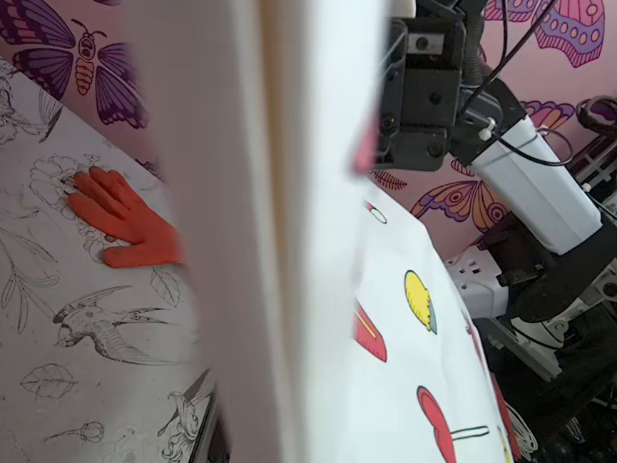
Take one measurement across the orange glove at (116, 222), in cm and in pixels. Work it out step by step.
Actual span ~ 15.0 cm
Opposite edges: (73, 179), (158, 264)
Apparent span = sqrt((158 - 73)**2 + (264 - 179)**2) = 120 px
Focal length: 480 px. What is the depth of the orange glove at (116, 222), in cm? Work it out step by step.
Distance = focal length * actual span / apparent span = 480 * 15.0 / 120 = 60.0 cm
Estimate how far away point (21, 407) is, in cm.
41.5
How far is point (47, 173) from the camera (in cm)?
60.5
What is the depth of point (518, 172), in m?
0.389
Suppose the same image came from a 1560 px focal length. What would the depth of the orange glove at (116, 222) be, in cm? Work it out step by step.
Distance = focal length * actual span / apparent span = 1560 * 15.0 / 120 = 195.0 cm
